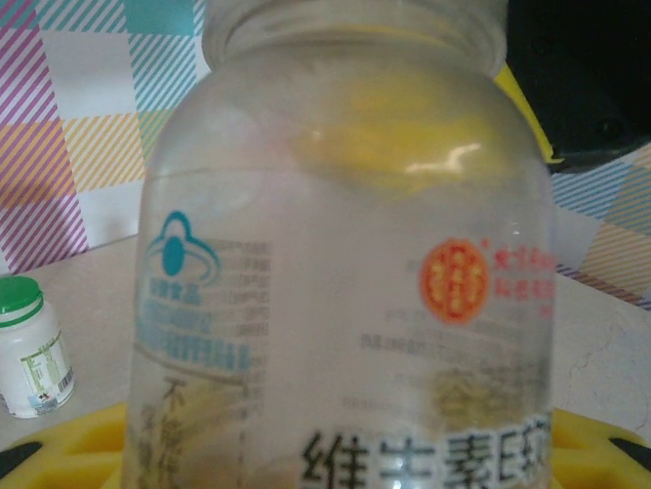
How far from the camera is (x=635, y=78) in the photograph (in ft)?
0.311

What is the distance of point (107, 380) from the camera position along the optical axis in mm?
347

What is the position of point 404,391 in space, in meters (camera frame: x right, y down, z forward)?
(0.009, 0.018, 0.048)

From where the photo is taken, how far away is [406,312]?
51mm

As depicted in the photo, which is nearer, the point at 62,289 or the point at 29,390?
the point at 29,390

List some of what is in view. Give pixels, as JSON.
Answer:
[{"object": "clear bottle", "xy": [346, 256]}]

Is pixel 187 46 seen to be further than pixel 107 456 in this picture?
Yes

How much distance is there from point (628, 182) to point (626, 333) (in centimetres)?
21.5

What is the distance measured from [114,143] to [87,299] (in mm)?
194

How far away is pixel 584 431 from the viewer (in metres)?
0.064

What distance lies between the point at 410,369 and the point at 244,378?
2.0 cm

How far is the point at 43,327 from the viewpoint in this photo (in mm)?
285

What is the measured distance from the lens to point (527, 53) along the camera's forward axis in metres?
0.100

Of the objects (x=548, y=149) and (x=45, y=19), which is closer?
(x=548, y=149)

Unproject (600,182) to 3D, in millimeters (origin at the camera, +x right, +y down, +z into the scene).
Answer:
(399, -89, 585)

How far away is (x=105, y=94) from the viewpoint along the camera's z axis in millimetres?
461

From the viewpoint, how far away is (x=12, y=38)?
0.381 metres

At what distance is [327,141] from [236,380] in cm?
3.3
